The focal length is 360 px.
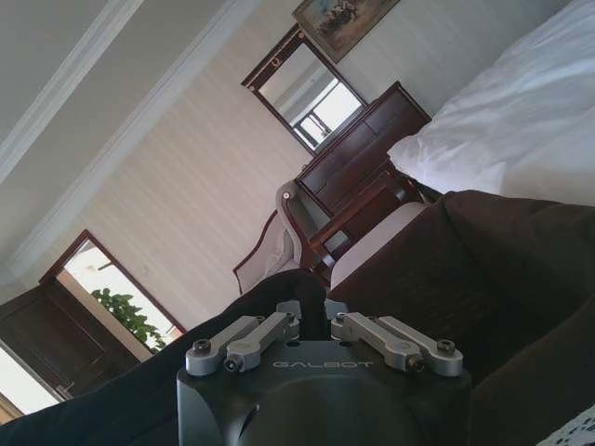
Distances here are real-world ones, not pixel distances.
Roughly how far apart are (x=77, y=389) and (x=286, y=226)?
2.586 m

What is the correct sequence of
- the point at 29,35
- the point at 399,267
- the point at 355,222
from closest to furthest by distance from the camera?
1. the point at 399,267
2. the point at 29,35
3. the point at 355,222

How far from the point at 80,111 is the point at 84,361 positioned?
2496 millimetres

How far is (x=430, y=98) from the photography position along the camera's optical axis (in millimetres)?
3294

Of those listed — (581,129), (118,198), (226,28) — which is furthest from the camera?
(118,198)

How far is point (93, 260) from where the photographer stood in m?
4.075

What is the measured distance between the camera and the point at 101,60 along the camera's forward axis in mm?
2610

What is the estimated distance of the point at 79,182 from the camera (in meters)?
3.681

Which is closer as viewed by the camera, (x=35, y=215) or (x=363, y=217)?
(x=363, y=217)

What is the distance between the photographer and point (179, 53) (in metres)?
3.310

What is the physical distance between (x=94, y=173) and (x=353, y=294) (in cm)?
389.6

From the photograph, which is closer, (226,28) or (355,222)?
(355,222)

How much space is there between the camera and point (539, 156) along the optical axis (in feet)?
1.196

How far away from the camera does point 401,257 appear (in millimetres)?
450

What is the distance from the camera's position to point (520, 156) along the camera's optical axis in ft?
1.368

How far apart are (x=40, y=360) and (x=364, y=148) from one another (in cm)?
355.4

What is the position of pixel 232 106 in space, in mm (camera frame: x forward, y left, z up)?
(3497, 586, 1155)

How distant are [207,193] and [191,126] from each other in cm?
67.3

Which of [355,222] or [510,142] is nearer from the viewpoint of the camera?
[510,142]

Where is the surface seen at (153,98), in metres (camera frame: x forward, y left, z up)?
(3.491, 1.349, 1.238)

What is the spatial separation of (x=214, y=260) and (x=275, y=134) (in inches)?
56.55

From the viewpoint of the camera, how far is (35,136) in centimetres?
263.3

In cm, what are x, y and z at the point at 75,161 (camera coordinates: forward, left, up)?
(339.6, 204.9, 61.2)
